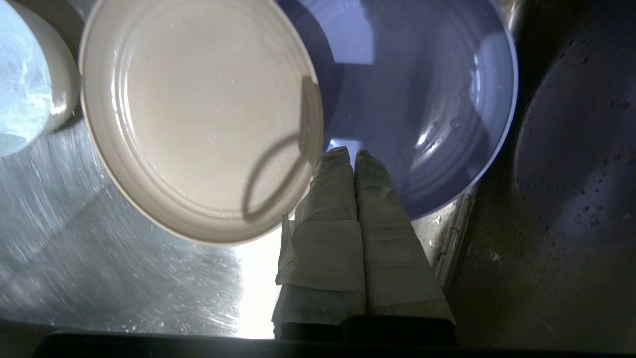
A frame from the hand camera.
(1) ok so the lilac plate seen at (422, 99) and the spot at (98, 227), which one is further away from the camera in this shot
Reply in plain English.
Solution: Seen from the camera, of the lilac plate seen at (422, 99) and the spot at (98, 227) the further one is the spot at (98, 227).
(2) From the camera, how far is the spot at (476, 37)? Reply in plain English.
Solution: From the lens, the spot at (476, 37) is about 23.9 cm away.
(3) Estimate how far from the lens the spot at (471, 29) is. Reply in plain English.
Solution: Judging by eye, the spot at (471, 29) is 23.9 cm from the camera.
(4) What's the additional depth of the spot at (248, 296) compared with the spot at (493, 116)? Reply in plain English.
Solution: The offset in depth of the spot at (248, 296) relative to the spot at (493, 116) is 6.7 cm.
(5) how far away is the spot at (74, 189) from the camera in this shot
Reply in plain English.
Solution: The spot at (74, 189) is at a depth of 29.3 cm.
